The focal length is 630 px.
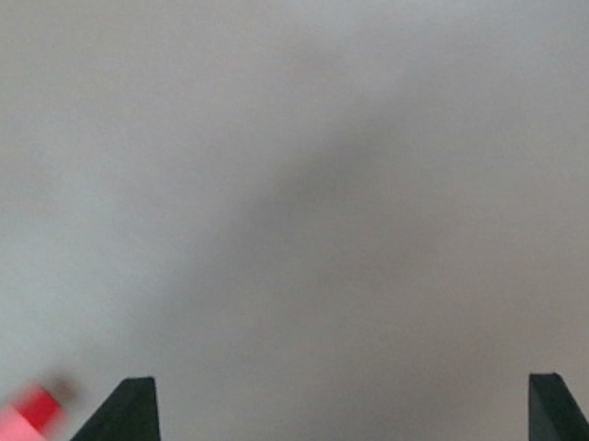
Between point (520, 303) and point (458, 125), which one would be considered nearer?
point (458, 125)

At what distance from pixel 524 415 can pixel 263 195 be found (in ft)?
0.96

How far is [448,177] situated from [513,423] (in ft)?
0.75

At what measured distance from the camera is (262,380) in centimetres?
56.1

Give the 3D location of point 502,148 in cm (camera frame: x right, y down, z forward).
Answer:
(15.8, -5.5, 46.2)

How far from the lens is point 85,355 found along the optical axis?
1.889ft

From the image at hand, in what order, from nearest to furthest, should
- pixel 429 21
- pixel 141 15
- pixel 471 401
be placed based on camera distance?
pixel 429 21 → pixel 141 15 → pixel 471 401

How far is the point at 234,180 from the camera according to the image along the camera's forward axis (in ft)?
1.65

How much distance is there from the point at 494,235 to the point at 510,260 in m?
0.03

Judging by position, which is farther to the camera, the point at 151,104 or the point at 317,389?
the point at 317,389

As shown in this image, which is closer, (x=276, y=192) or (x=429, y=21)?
(x=429, y=21)

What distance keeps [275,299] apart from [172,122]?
164 mm

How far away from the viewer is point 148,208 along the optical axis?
52.2 cm

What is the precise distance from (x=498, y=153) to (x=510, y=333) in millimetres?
154

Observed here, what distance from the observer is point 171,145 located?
0.50 meters

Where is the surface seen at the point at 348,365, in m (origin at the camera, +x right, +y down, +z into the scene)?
(0.046, 0.122, 0.544)

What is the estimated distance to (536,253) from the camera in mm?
486

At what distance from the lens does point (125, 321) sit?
0.56 m

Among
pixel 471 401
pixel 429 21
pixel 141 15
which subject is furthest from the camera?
pixel 471 401

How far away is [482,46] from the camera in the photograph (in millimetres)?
439

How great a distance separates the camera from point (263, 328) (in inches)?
21.40

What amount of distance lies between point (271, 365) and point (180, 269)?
112mm

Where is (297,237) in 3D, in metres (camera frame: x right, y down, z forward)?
(0.004, 0.013, 0.512)
